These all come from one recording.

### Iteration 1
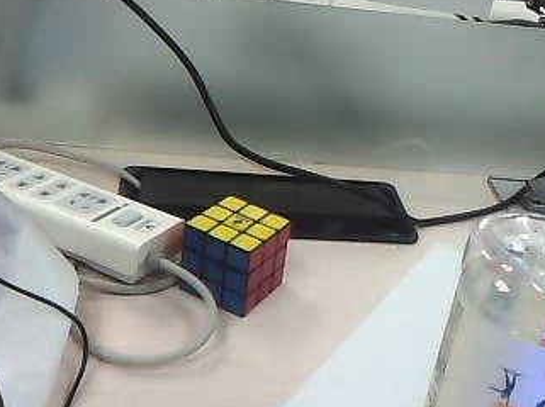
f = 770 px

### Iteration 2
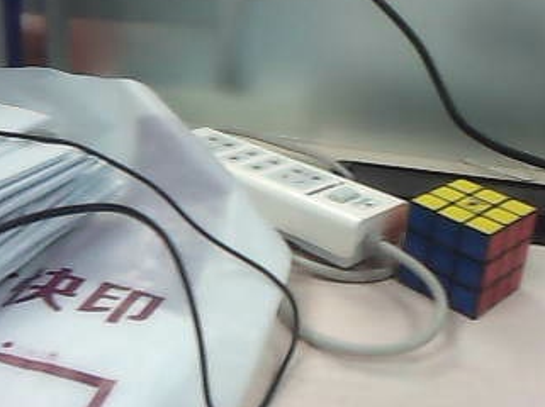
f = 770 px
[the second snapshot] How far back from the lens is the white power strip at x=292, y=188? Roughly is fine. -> The camera is separated from the white power strip at x=292, y=188 by 495 millimetres.
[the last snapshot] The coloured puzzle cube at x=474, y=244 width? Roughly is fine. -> To grasp the coloured puzzle cube at x=474, y=244, the gripper must open about 75 millimetres.
